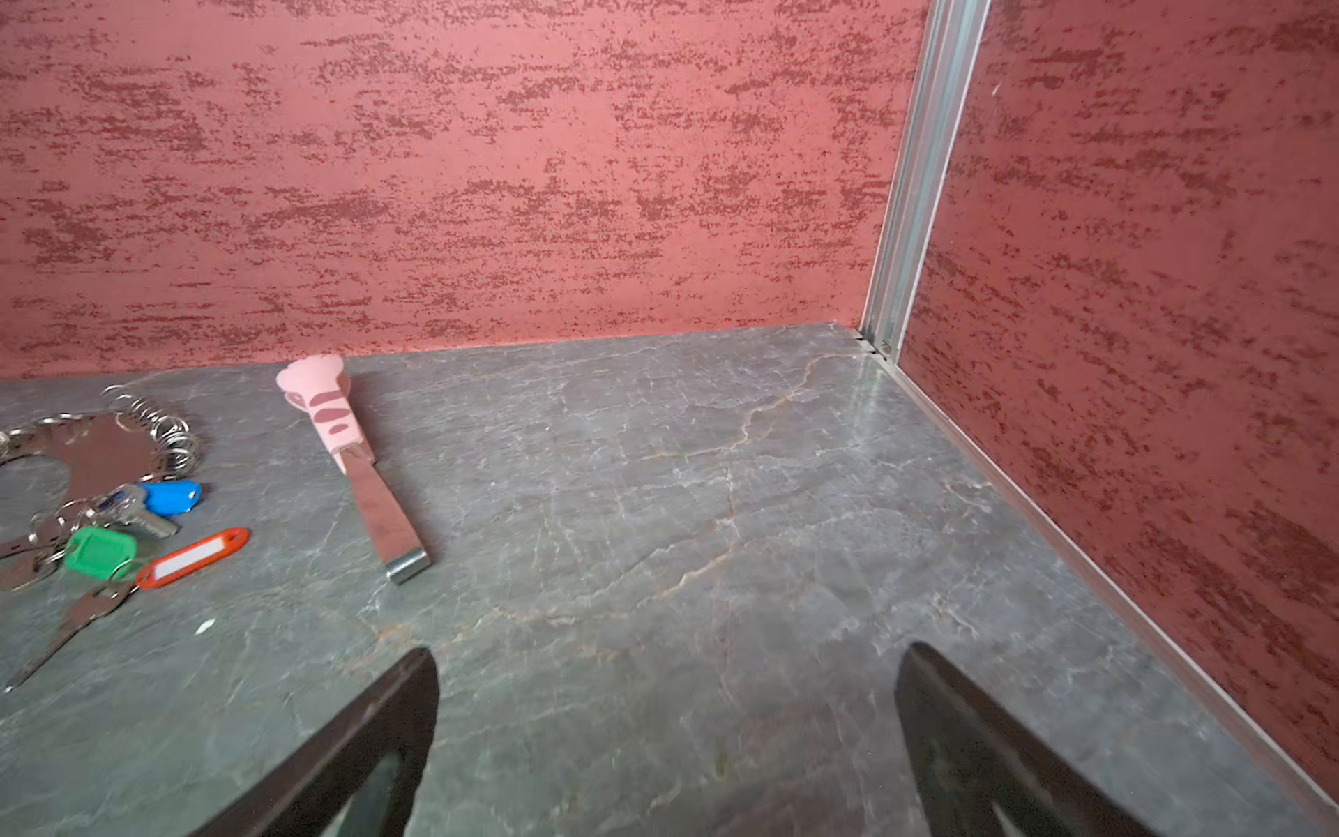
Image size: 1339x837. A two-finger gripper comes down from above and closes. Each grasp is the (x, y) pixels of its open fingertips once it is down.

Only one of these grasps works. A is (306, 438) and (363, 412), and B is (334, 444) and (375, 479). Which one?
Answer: A

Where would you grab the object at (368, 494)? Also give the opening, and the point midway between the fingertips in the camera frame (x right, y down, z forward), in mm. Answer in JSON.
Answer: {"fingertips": [[319, 481], [390, 452]], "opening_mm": 43, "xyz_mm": [-206, 38, 317]}

